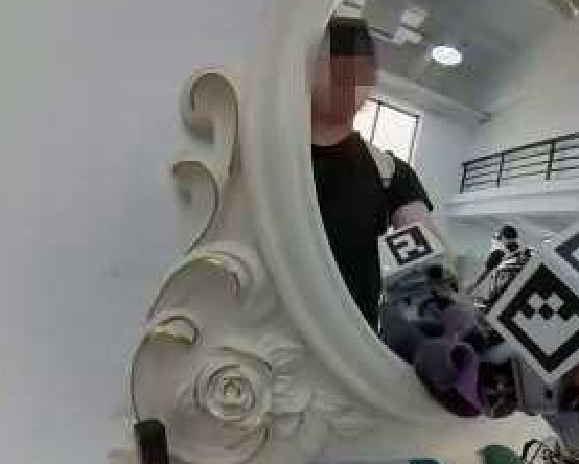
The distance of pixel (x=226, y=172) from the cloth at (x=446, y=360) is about 8.8 inches.
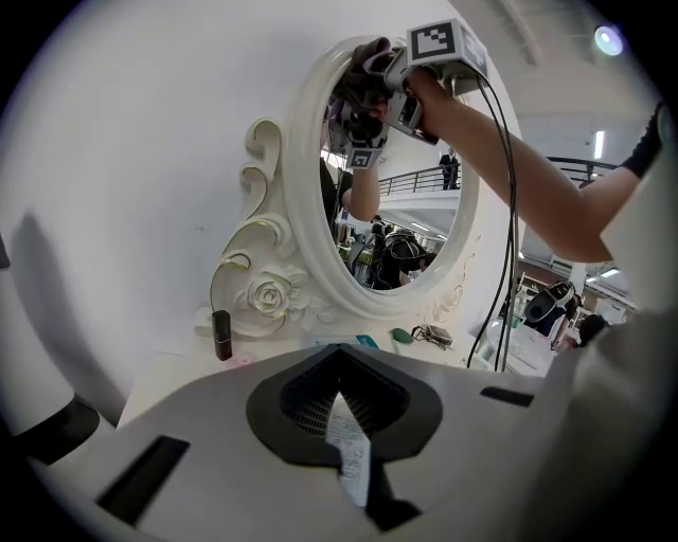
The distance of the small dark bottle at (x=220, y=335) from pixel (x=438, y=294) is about 19.2 inches.
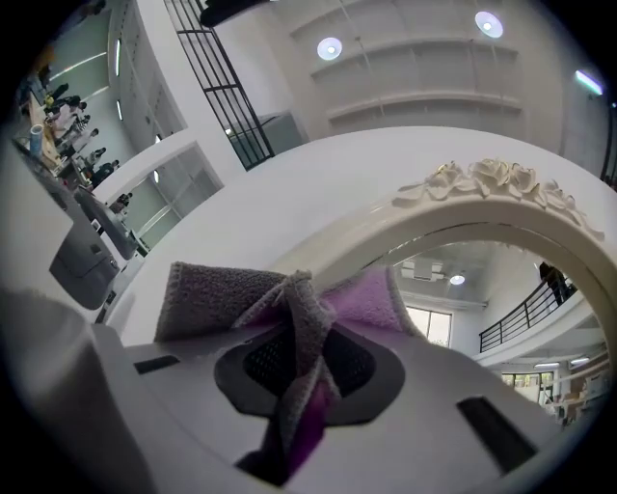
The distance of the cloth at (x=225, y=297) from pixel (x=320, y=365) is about 3.2 inches.
